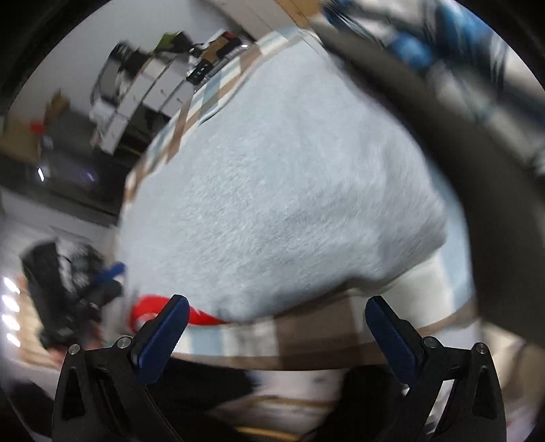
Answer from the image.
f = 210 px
Query: How far does the camera sit from the spot at pixel (368, 357)? No need to be exact.
Result: 5 in
Query: From where this photo was taken, how far away is the spot at pixel (232, 78)? No need to be exact.
Result: 15 in
Query: What's the depth to the spot at pixel (428, 299)? No need to be exact.
Result: 4 in
Query: how far is the spot at pixel (428, 299) from the spot at pixel (232, 78) in real life
No need to be exact.
Result: 20 in
Query: Find the distance between the spot at pixel (442, 286) and the camera. No need to be exact.
Result: 4 in
